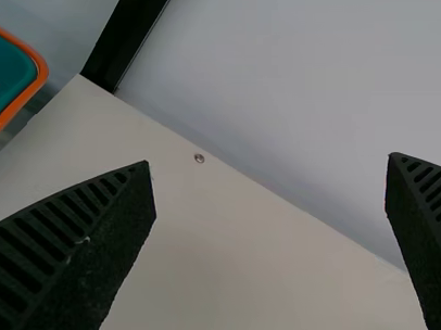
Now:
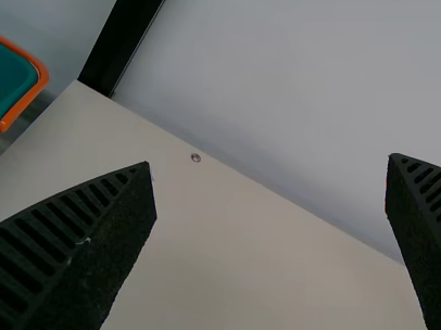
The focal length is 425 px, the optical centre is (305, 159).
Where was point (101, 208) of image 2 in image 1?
on the gripper
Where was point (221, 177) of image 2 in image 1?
[224, 179]
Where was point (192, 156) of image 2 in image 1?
[196, 157]
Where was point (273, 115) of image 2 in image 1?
[280, 117]
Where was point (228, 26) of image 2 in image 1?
[237, 24]
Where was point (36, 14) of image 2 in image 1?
[40, 5]
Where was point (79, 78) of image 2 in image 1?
[82, 72]
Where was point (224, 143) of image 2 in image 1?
[228, 144]
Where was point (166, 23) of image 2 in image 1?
[173, 18]
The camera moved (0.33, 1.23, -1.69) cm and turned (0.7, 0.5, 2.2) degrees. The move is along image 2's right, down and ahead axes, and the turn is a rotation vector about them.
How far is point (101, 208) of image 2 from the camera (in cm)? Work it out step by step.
Match in image 1: it moves with the camera, so can't triangulate
Estimated depth ≈ 10.3 cm
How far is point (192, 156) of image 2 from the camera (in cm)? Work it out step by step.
Match in image 1: (196, 157)
Lens distortion: small
With the camera's turn undone = (196, 157) rotated by (-0.7, -0.5, -2.2) degrees = (192, 166)
Parallax in y = 166 − 156 = 10 px
Pixels from centre = 166 − 159 = 7 px
Depth = (focal length × move down − pixels from centre × move ahead) / parallax = (425 × 1.23 − 7 × (-1.69)) / 10 = (522.75 − (-11.83)) / 10 = 534.58 / 10 = 53.5 cm
